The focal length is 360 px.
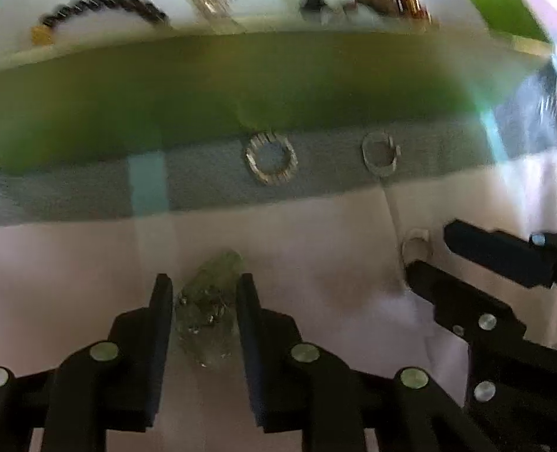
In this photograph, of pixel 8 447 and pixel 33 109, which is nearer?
pixel 8 447

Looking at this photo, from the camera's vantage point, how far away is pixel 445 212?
0.579 ft

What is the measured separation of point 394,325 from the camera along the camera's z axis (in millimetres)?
154

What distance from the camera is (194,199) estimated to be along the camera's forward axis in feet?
0.473

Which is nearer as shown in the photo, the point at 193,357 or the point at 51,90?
the point at 51,90

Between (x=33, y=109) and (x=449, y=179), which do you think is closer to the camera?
(x=33, y=109)

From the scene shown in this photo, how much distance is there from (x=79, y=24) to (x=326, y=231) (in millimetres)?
164

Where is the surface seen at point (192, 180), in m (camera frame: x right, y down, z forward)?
(-0.035, -0.019, 0.145)

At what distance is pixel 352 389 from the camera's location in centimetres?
7.5

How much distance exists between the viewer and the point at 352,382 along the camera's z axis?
7.7cm

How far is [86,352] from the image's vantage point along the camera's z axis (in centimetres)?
7.4

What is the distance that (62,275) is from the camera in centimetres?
12.2

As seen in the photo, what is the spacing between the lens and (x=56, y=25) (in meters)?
0.143

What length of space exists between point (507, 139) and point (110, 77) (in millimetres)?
239

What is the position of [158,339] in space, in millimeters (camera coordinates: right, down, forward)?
(-30, 30, 88)

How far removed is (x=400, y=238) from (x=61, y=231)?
149 millimetres

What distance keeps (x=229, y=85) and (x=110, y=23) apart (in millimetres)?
101

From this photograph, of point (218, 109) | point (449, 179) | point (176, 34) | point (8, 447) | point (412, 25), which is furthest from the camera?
point (449, 179)

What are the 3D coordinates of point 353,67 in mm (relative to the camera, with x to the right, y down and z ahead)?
(28, -55, 118)

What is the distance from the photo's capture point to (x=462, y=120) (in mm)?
197

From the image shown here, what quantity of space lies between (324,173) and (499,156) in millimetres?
131

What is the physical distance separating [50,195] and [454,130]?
0.214 meters

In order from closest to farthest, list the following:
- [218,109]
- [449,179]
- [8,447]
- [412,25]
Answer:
[8,447] → [412,25] → [218,109] → [449,179]
